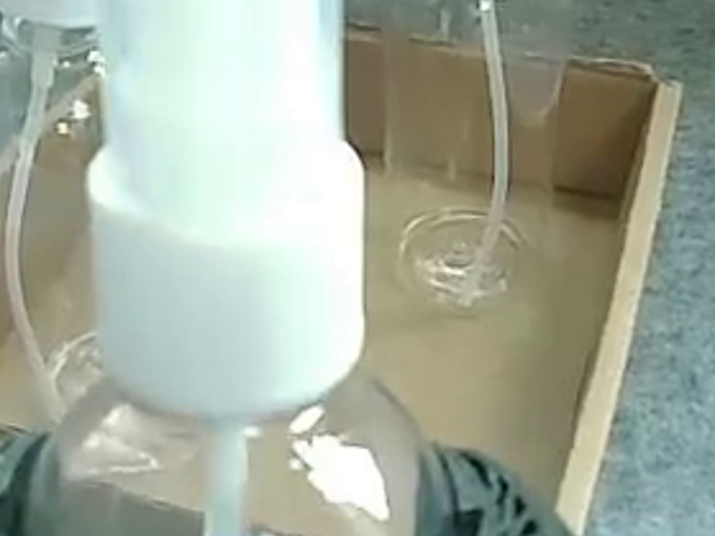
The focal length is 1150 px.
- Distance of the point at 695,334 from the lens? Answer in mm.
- about 289 mm
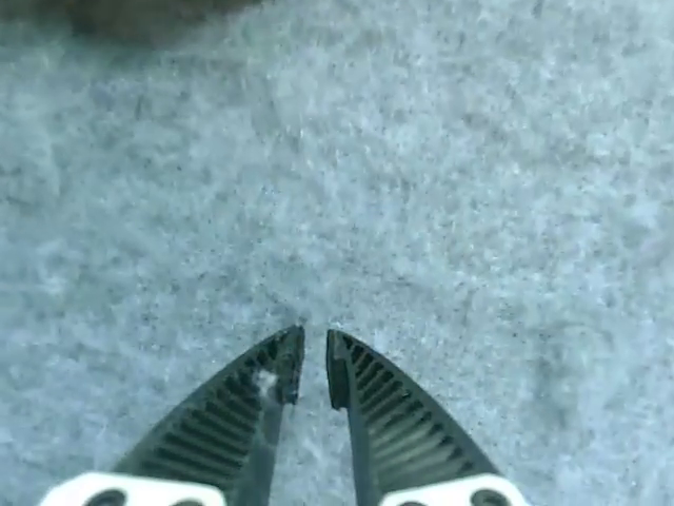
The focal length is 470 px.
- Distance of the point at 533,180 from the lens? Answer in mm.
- about 143 mm
